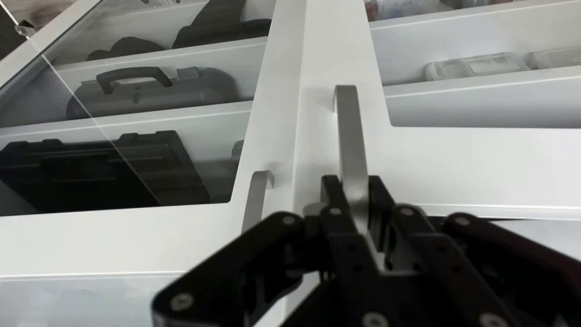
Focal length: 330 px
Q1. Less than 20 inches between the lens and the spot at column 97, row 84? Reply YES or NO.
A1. NO

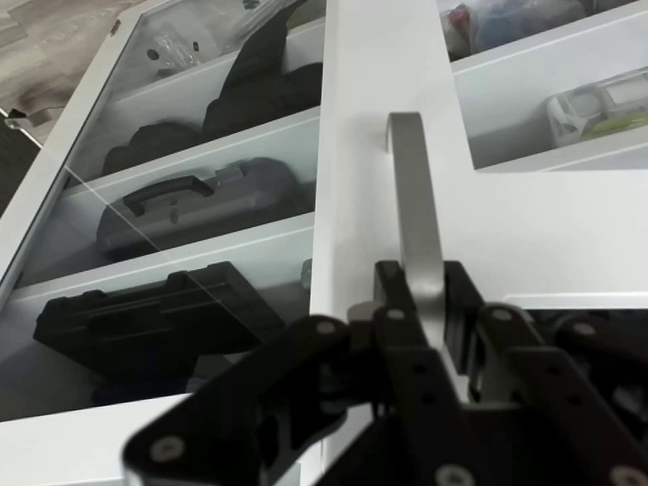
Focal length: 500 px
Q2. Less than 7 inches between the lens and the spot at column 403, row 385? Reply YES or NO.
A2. YES

